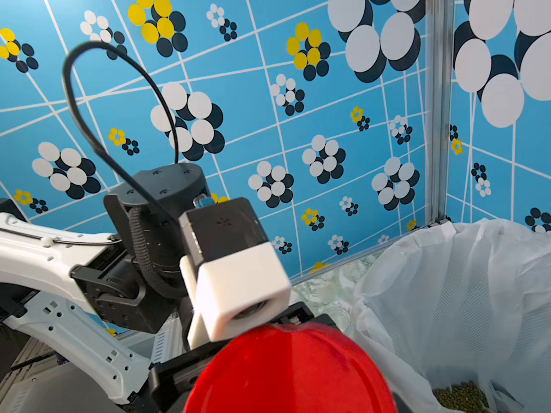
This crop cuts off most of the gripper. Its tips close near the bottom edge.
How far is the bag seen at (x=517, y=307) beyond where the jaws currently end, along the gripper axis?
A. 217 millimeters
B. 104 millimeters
A. 217 millimeters
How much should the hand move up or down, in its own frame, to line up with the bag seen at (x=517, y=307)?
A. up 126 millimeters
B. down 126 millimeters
B. down 126 millimeters
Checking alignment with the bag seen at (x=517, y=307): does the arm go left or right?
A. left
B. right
B. right
